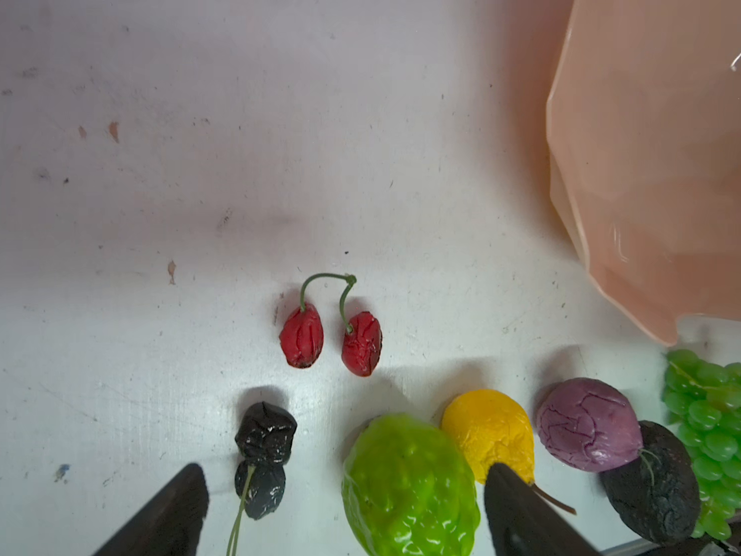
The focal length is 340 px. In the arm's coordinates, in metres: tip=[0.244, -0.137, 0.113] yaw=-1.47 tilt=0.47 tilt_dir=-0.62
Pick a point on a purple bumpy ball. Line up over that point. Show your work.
Purple bumpy ball: at (589, 431)
Where the gripper would land: (281, 366)
Error right in the image ~ 0.194 m
Error up in the image ~ -0.048 m
Image right, in the arm's axes = (cos(yaw), sin(yaw)) = (cos(-1.47), sin(-1.47)) = (0.101, -0.995)
Image up, in the arm's axes = (-sin(yaw), cos(yaw)) = (0.995, 0.101)
Move = error right * image right + error up * image up = 0.194 * (0.101, -0.995) + (-0.048) * (0.995, 0.101) = (-0.028, -0.198) m
New position = tip + move = (0.244, -0.137) + (-0.028, -0.198) = (0.216, -0.335) m
Distance to move = sqrt((-0.028)**2 + (-0.198)**2) = 0.200 m
Lined up to begin with (within 0.02 m)? 0.200 >= 0.02, so no
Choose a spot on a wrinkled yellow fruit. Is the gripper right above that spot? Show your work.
Wrinkled yellow fruit: at (486, 425)
Where the gripper would land: (281, 366)
Error right in the image ~ 0.115 m
Error up in the image ~ -0.034 m
Image right, in the arm's axes = (cos(yaw), sin(yaw)) = (cos(-1.47), sin(-1.47)) = (0.101, -0.995)
Image up, in the arm's axes = (-sin(yaw), cos(yaw)) = (0.995, 0.101)
Move = error right * image right + error up * image up = 0.115 * (0.101, -0.995) + (-0.034) * (0.995, 0.101) = (-0.022, -0.118) m
New position = tip + move = (0.244, -0.137) + (-0.022, -0.118) = (0.222, -0.255) m
Distance to move = sqrt((-0.022)**2 + (-0.118)**2) = 0.120 m
Lined up (within 0.02 m)? 0.120 >= 0.02, so no
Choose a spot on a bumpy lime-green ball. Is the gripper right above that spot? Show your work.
Bumpy lime-green ball: at (413, 516)
Where the gripper would land: (281, 366)
Error right in the image ~ 0.052 m
Error up in the image ~ -0.054 m
Image right, in the arm's axes = (cos(yaw), sin(yaw)) = (cos(-1.47), sin(-1.47)) = (0.101, -0.995)
Image up, in the arm's axes = (-sin(yaw), cos(yaw)) = (0.995, 0.101)
Move = error right * image right + error up * image up = 0.052 * (0.101, -0.995) + (-0.054) * (0.995, 0.101) = (-0.048, -0.057) m
New position = tip + move = (0.244, -0.137) + (-0.048, -0.057) = (0.196, -0.194) m
Distance to move = sqrt((-0.048)**2 + (-0.057)**2) = 0.075 m
Lined up (within 0.02 m)? 0.075 >= 0.02, so no
